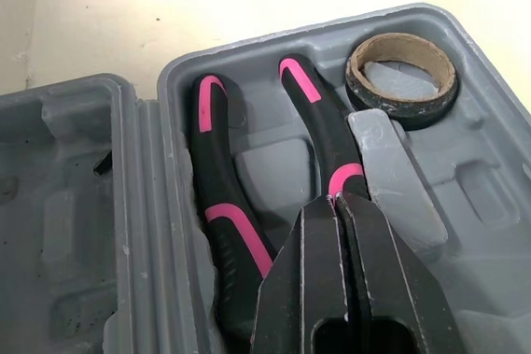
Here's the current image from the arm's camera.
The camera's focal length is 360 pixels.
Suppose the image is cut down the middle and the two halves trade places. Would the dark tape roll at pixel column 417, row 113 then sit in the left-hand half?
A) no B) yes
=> B)
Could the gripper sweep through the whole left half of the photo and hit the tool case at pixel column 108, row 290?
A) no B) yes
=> B)
